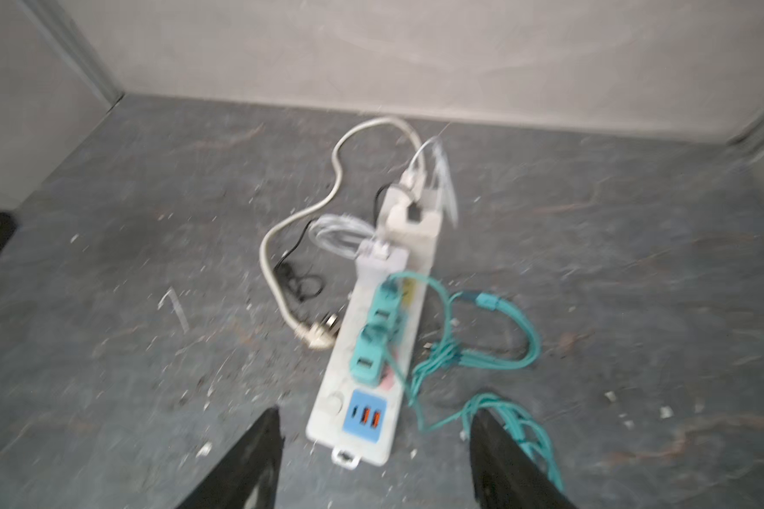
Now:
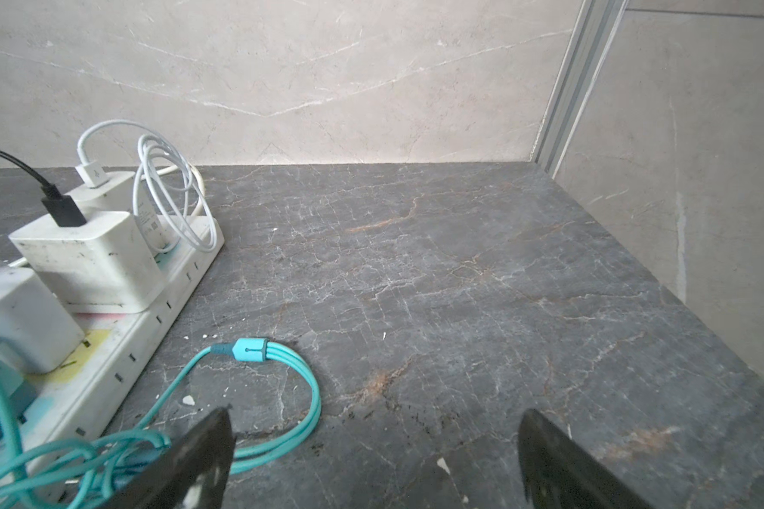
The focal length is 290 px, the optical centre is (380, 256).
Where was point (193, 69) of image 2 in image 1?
[413, 28]
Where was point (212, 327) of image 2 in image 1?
[453, 277]
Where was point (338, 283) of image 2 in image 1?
[534, 260]
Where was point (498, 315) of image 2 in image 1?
[662, 312]
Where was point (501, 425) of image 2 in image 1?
[651, 385]
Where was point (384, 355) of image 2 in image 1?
[572, 322]
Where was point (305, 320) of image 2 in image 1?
[514, 285]
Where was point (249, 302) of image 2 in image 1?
[472, 263]
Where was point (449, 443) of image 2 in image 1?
[615, 385]
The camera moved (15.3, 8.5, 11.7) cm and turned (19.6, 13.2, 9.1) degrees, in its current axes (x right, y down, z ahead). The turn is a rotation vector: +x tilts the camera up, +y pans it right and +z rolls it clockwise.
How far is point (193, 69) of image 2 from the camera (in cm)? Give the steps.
In image 1: (413, 28)
Lens distortion: small, but non-square pixels can throw off triangulation
Depth by eye ≈ 38.8 cm
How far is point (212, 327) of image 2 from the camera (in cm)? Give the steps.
In image 1: (453, 277)
Lens distortion: small
Without the rotation = (453, 277) rotated by (-19.6, -13.2, -9.1) degrees = (398, 373)
Disparity in x = 398 − 212 = 186 px
Pixels from centre = 398 − 380 = 18 px
Depth = (focal length × move right − pixels from centre × move ahead) ÷ disparity = (290 × 15.3 − 18 × 11.7) ÷ 186 = (4437 − 210.6) ÷ 186 = 4226.4 ÷ 186 = 22.7 cm
